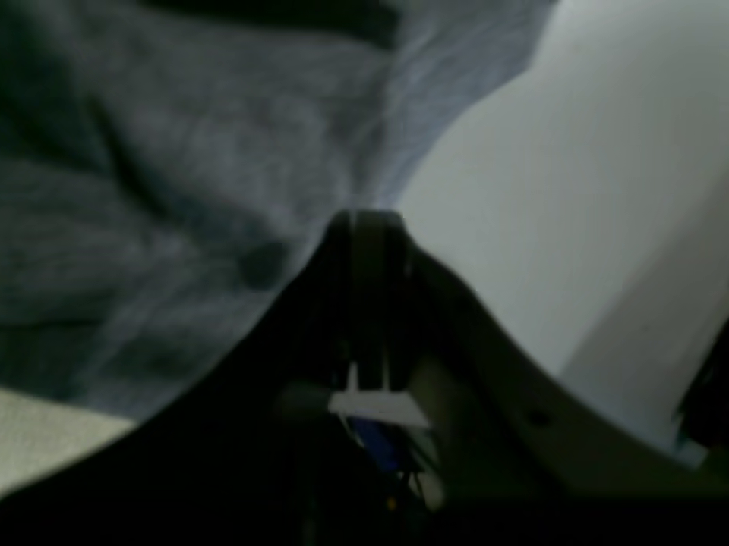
Prompt: Checking: how far is the cloth at 121,189 from the surface at 524,83, in mm?
Response: 154 mm.

Prompt: Checking: how far is the surface at 671,39 from the surface at 93,142, in mm?
Response: 263 mm.

Prompt: Checking: how far is the surface at 554,98 from the surface at 575,317, in mm?
Response: 150 mm.

Prompt: Checking: how far is the surface at 686,63 from the surface at 266,133, in mm?
Response: 240 mm.

Prompt: Estimate the camera's range to the cloth at 121,189. [mm]
Response: 120 mm.

Prompt: How far away from the viewer does the surface at 686,63 sit, in mm?
Response: 222 mm.

